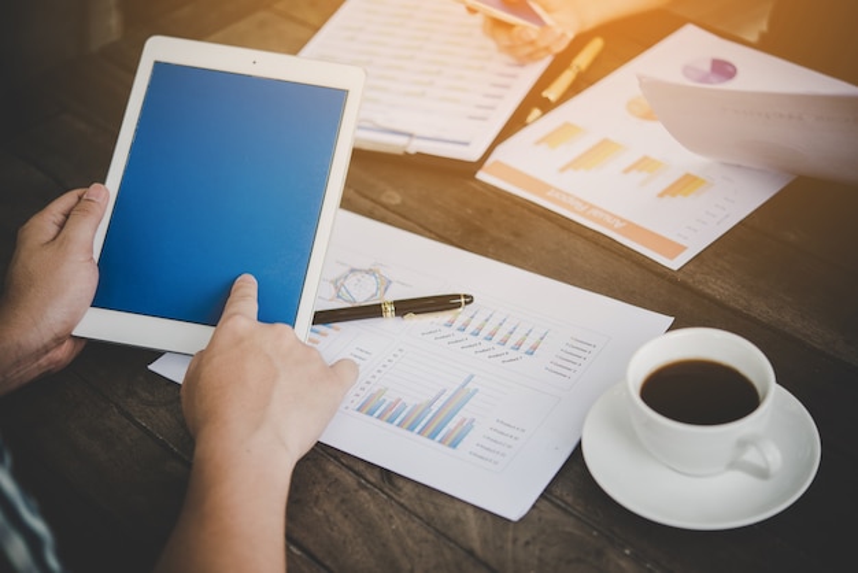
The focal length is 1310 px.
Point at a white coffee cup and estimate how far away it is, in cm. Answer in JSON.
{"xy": [706, 436], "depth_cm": 72.8}
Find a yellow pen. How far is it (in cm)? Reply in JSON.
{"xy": [569, 76], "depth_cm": 106.8}
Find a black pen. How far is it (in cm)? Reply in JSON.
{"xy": [394, 309], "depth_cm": 89.0}
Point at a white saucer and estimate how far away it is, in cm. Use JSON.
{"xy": [688, 491], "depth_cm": 76.2}
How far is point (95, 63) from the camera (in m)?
1.133
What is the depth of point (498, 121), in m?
1.020
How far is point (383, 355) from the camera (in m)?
0.871
